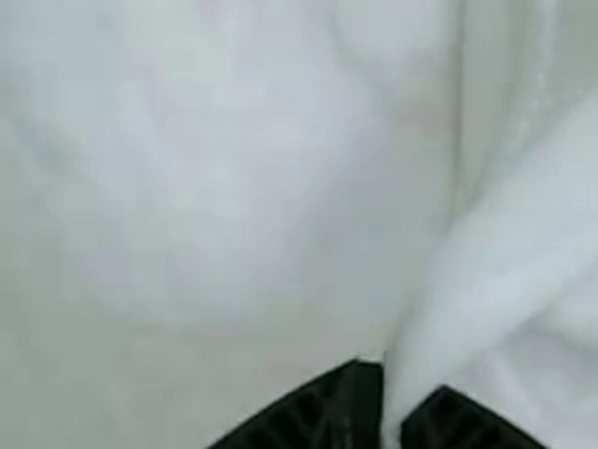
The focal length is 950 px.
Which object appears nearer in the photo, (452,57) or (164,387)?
(452,57)

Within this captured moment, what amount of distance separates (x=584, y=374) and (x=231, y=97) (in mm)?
65

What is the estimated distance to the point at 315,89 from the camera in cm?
14.0

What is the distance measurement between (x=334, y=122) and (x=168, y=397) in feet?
0.175

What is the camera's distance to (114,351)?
0.159 m

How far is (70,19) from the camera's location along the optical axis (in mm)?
149

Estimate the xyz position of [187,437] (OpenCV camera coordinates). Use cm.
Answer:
(-1.8, 3.5, 15.8)

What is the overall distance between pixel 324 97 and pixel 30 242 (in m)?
0.055

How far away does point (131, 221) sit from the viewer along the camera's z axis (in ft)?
0.502

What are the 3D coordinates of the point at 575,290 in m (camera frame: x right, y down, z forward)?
(0.038, 0.009, 0.127)

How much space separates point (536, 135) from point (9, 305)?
0.091 metres

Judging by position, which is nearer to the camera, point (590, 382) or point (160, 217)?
point (590, 382)

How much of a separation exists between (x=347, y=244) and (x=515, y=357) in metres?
0.030

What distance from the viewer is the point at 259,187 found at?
14.5 cm

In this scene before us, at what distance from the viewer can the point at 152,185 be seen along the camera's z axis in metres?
0.151

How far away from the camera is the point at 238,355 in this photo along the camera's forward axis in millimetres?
152

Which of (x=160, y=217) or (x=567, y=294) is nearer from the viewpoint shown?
(x=567, y=294)

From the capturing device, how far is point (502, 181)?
0.126m

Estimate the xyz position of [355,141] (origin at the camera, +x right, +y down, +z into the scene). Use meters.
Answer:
(0.008, -0.012, 0.139)

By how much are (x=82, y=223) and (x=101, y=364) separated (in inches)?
0.92

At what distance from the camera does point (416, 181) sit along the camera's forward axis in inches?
5.41
